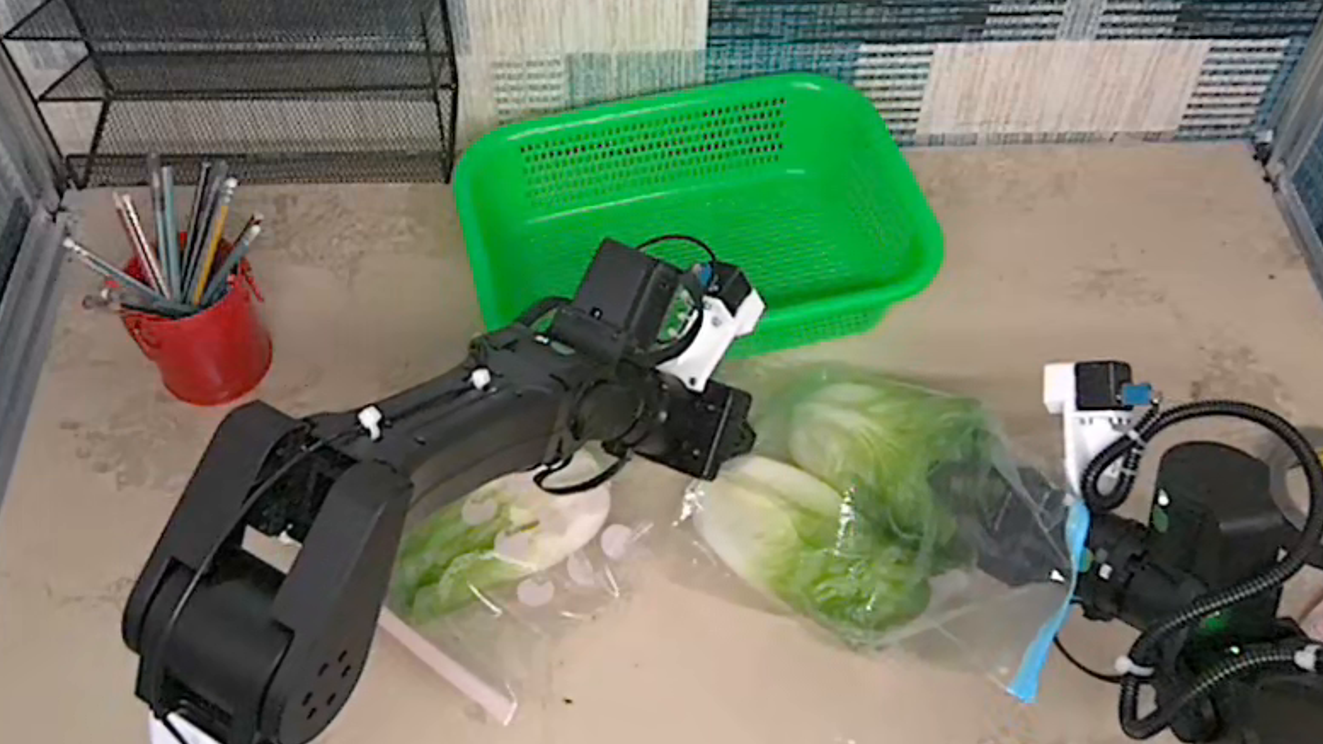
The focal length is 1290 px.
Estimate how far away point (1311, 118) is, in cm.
121.1
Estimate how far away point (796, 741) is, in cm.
88.0
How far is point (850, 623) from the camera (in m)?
0.842
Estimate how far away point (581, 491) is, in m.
0.875
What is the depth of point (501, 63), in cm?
118.2
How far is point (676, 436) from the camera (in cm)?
87.1
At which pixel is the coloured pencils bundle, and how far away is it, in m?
(203, 259), 1.024 m
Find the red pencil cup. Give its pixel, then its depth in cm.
(215, 353), 106.0 cm
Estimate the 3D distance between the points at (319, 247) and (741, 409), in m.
0.472
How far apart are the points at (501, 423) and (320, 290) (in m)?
0.527
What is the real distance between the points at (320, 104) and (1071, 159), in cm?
71.2
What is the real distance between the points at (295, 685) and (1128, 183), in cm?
95.3
